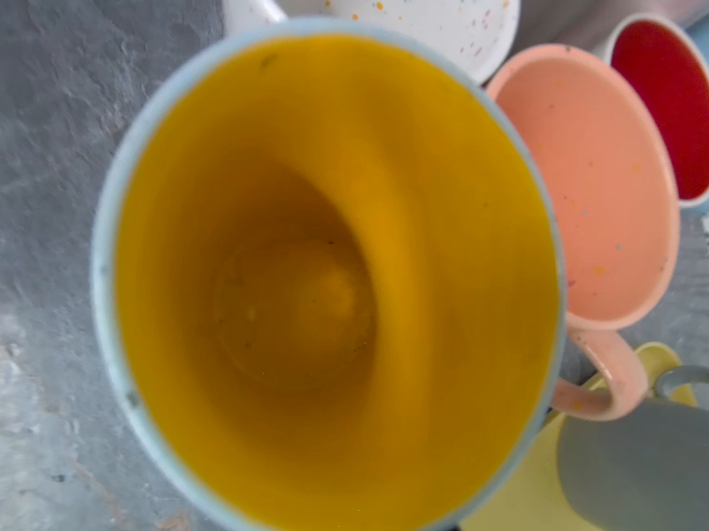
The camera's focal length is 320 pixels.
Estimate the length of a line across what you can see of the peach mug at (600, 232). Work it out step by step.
True span ≈ 12.1 cm
Opposite edges: (562, 45), (636, 405)
Span in pixels = √((636 - 562)² + (405 - 45)²) = 368 px
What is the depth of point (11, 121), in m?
0.135
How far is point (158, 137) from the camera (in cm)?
4.8
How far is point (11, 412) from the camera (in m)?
0.126
